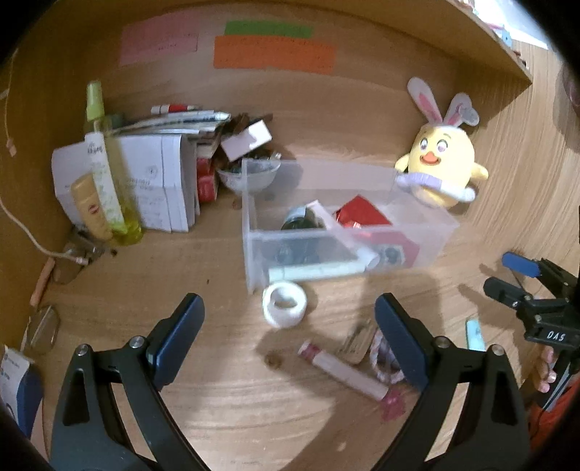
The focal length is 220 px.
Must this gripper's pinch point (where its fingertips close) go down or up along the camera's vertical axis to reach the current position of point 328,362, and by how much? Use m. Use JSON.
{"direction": "down", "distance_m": 0.067}

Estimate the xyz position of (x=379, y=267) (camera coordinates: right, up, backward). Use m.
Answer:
(0.105, -0.039, -0.243)

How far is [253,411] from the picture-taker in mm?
128

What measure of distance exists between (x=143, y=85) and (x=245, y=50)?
188 mm

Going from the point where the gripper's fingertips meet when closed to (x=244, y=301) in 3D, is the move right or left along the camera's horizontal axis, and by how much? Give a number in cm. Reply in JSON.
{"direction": "left", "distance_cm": 4.4}

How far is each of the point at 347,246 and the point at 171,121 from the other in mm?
267

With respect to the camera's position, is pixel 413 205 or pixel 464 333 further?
pixel 413 205

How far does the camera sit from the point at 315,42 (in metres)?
0.278

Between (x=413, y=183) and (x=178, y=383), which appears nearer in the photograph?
(x=178, y=383)

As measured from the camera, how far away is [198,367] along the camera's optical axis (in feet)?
0.495

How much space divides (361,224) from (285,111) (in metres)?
0.240

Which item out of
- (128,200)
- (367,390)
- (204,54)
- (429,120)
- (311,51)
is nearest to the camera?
(367,390)

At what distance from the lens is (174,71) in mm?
264

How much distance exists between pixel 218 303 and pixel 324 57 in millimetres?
413

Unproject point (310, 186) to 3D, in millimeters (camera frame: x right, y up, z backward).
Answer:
(32, 72, -332)

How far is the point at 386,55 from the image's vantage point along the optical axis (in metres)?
0.298

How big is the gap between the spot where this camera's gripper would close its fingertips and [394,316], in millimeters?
65

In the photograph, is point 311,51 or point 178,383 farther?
point 311,51

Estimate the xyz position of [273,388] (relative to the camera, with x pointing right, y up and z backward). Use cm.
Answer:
(-1.3, -12.4, -14.6)

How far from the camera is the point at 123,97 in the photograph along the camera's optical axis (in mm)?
258

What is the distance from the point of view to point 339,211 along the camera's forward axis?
0.311m

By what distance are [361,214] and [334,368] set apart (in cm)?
21.5

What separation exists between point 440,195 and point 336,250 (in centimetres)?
28.7

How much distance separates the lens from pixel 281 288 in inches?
7.93

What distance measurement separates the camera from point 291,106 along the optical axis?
352 millimetres

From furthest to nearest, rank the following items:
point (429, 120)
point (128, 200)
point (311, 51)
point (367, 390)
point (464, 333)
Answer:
1. point (429, 120)
2. point (311, 51)
3. point (128, 200)
4. point (464, 333)
5. point (367, 390)

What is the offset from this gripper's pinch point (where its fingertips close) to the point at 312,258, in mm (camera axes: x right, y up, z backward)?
(22, 11, -75)
